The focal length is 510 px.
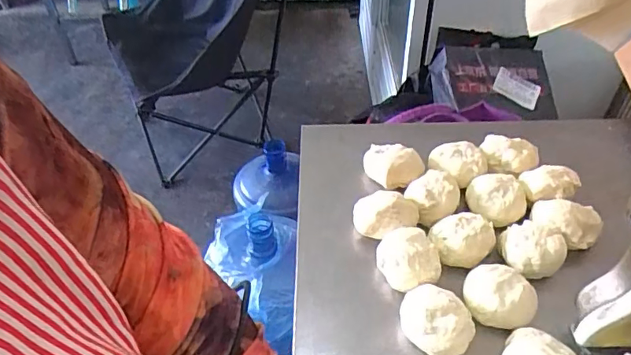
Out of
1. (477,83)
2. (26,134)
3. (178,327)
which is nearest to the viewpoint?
(26,134)

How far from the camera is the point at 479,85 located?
116.2 cm

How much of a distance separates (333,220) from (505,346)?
0.240m

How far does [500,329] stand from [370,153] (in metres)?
0.271

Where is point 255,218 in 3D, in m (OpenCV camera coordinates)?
(-0.130, 0.088, 1.097)

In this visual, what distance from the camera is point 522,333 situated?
0.511m

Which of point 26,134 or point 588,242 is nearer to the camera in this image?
point 26,134

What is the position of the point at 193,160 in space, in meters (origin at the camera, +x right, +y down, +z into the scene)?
(-0.454, -0.064, 1.883)

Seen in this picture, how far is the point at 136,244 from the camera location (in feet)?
0.896

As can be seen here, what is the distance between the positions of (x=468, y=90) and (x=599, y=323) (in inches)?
31.00

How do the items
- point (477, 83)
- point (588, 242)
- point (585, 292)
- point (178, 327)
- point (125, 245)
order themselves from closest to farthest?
point (125, 245)
point (178, 327)
point (585, 292)
point (588, 242)
point (477, 83)

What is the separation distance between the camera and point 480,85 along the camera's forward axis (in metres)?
1.159

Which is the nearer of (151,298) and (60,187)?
(60,187)

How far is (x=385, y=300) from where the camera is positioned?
1.876ft

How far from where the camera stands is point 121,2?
79.27 inches

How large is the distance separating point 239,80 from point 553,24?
1424 mm

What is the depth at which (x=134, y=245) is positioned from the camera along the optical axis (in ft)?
0.890

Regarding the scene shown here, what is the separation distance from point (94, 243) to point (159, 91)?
1.346 meters

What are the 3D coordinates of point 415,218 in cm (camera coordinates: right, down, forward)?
(11.7, 4.8, 60.4)

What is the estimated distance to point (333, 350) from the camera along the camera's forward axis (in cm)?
51.9

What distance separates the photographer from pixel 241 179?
1.332 metres

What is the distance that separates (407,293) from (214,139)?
1393mm

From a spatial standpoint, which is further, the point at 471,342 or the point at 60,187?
the point at 471,342
